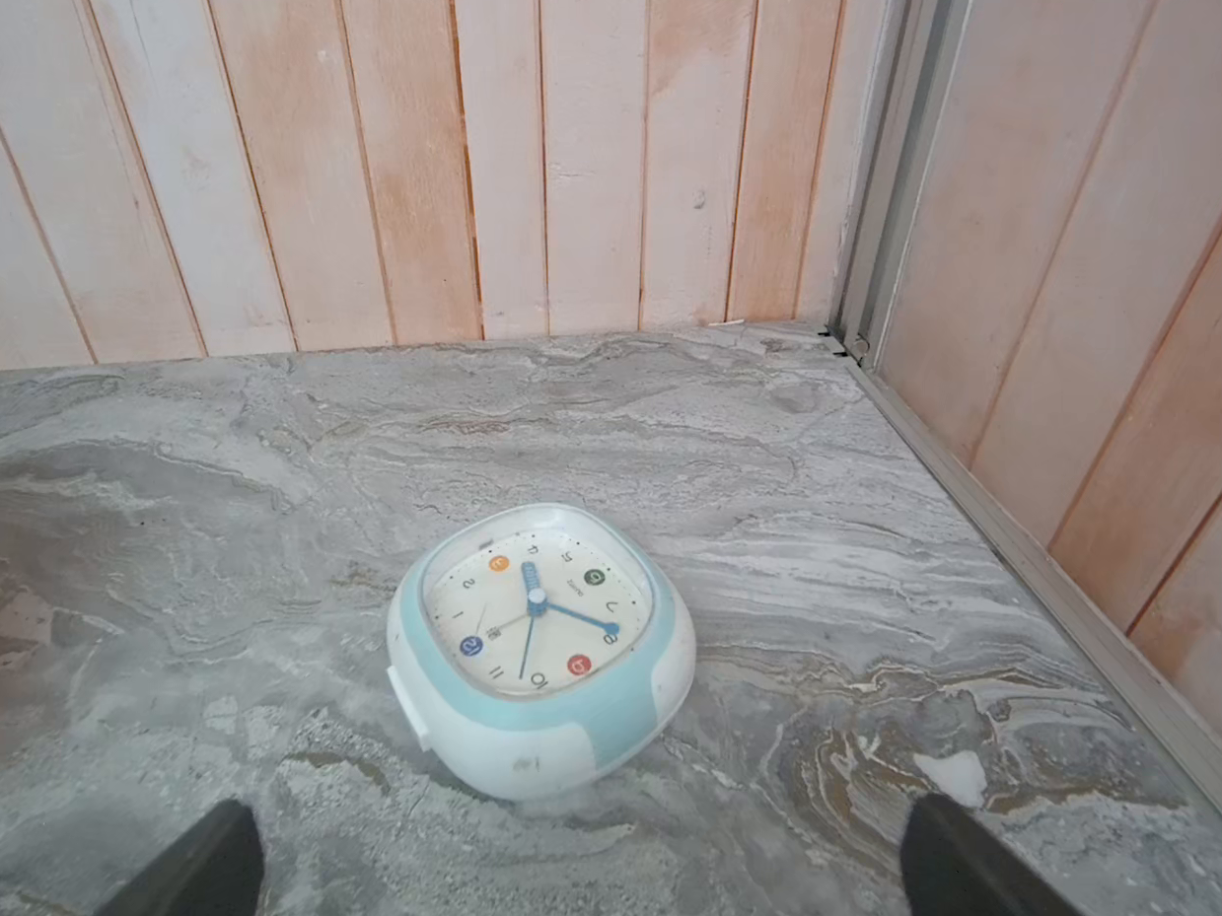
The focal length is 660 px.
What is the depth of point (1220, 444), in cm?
27.1
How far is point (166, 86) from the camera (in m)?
0.40
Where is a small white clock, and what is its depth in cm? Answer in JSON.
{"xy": [539, 626], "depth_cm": 22.6}
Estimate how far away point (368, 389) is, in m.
0.41
